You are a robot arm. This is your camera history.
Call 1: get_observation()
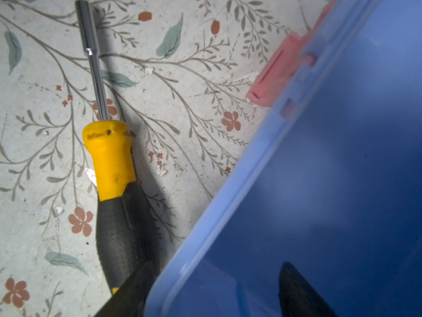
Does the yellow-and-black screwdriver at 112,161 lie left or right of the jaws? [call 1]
left
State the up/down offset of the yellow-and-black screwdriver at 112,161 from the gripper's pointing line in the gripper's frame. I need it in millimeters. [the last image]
up by 38
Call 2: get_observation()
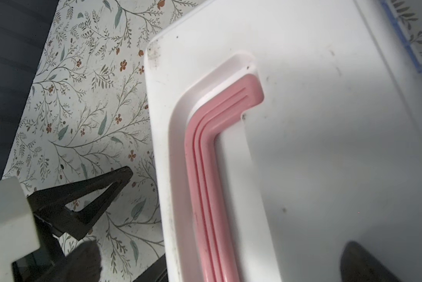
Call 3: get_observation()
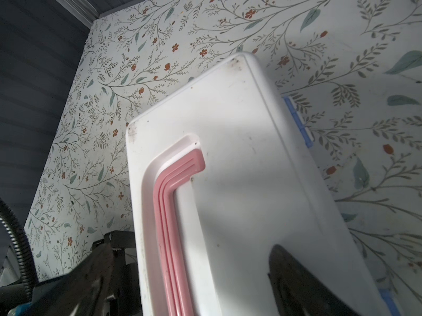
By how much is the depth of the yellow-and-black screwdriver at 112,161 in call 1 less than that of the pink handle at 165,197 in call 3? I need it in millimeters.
32
